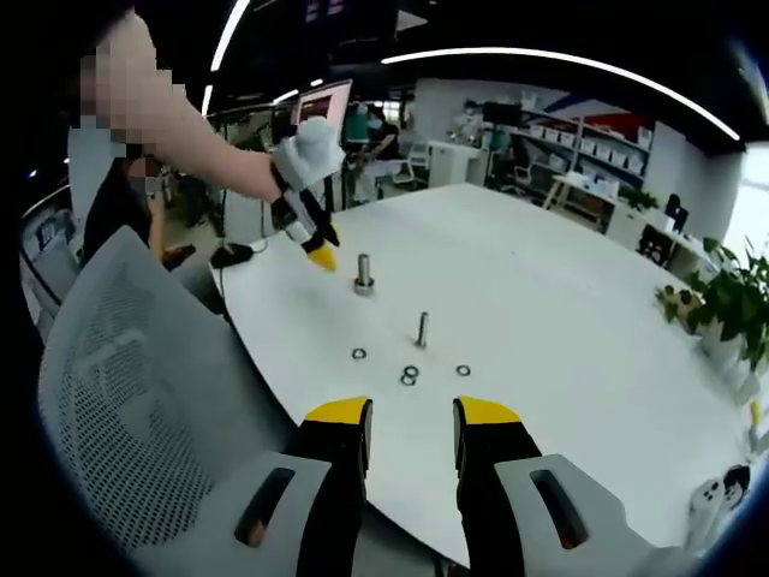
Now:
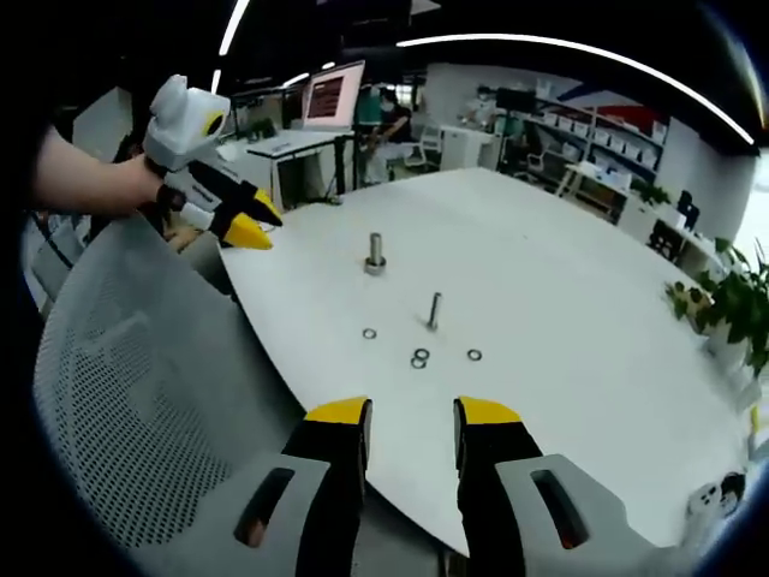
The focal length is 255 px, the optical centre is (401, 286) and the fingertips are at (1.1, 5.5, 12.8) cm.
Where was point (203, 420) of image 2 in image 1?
[199, 436]
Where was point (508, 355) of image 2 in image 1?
[498, 368]
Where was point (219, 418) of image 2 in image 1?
[214, 435]
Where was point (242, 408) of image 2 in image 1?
[236, 425]
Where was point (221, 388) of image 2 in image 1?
[216, 406]
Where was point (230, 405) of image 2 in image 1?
[225, 422]
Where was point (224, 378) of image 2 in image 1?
[218, 396]
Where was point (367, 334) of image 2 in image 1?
[357, 354]
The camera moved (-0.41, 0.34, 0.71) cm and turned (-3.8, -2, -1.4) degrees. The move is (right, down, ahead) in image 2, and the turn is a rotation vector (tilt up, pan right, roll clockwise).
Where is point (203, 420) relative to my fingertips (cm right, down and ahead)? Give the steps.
Match in image 1: (199, 436)
Lens distortion: too large to triangulate
Depth ≈ 18.9 cm
Right of the camera ≈ -22.2 cm
Down from the camera ≈ 15.0 cm
Offset = (right, down, depth) − fingertips = (-22.2, 15.0, 18.9) − (1.1, 5.5, 12.8) = (-23.3, 9.5, 6.1) cm
Is that point where the fingertips would close? no
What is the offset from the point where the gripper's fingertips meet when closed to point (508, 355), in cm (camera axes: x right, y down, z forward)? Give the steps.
Match in image 1: (498, 368)
Lens distortion: small
With the camera's turn undone = (498, 368) rotated by (3.8, 2, 1.4) degrees = (505, 353)
Parallax in x = 505 − 508 = -3 px, too small to triangulate
Depth ≈ 30.5 cm
Right of the camera ≈ 14.1 cm
Down from the camera ≈ 9.0 cm
Offset = (right, down, depth) − fingertips = (14.1, 9.0, 30.5) − (1.1, 5.5, 12.8) = (13.0, 3.5, 17.7) cm
Is that point where the fingertips would close? no
